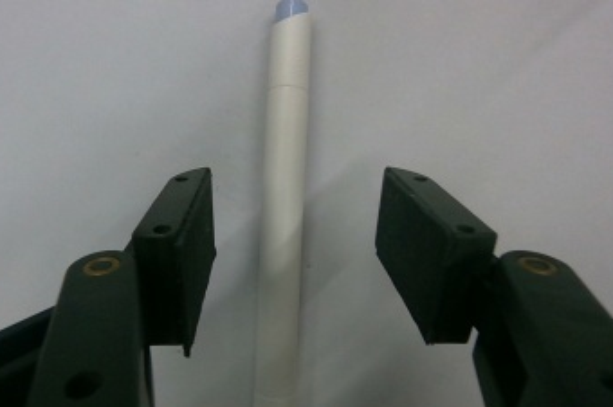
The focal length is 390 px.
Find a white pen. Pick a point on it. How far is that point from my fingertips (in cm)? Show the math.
Where the fingertips would meet: pixel (305, 223), depth: about 11.2 cm
White pen: pixel (276, 343), depth: about 11.4 cm
Forward = object depth - fingertip depth = 11.4 - 11.2 = 0.2 cm
Right of the fingertips: about -0.8 cm
Down from the fingertips: about 3.5 cm
Distance = sqrt(forward^2 + right^2 + down^2) = sqrt(0.2^2 + (-0.8)^2 + 3.5^2) = 3.6 cm
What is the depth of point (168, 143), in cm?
13.6
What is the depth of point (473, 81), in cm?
13.0
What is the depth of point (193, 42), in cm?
13.8
